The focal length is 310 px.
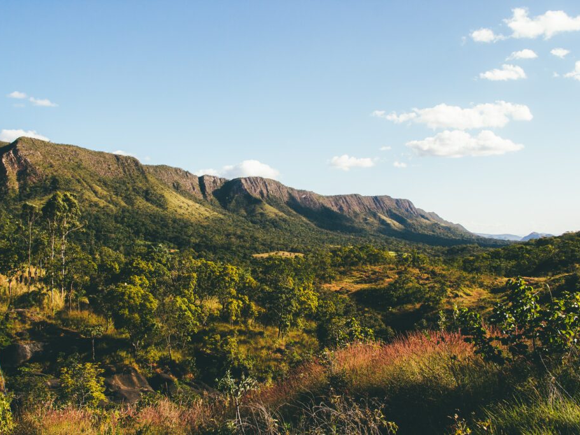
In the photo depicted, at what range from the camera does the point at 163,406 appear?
7.88 metres

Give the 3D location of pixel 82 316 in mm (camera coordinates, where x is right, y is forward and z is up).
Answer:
(-17277, 25365, -8301)

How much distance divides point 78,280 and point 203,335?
1253 centimetres

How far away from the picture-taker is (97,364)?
2117cm

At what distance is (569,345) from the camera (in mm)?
5397

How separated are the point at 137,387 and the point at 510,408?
931 inches

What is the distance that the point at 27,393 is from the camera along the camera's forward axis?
15.1 m

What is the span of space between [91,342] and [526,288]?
28249 mm

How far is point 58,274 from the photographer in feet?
88.5

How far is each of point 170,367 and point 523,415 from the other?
87.0 feet

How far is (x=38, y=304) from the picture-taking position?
2477 cm

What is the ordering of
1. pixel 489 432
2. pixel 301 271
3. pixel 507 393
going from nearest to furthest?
pixel 489 432, pixel 507 393, pixel 301 271

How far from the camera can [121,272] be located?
32541 millimetres

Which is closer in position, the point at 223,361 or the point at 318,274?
the point at 223,361

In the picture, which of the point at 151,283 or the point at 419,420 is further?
the point at 151,283

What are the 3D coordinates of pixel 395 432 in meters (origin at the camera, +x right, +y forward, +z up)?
(1.63, 4.92, -3.35)

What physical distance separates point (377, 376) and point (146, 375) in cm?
2248

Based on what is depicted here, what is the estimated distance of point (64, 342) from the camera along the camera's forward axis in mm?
22858

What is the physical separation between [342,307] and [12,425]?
36.6m

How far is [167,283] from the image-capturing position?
103ft

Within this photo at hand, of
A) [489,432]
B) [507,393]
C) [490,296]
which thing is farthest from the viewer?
[490,296]

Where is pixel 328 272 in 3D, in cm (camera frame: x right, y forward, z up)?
(727, 6046, -1065)
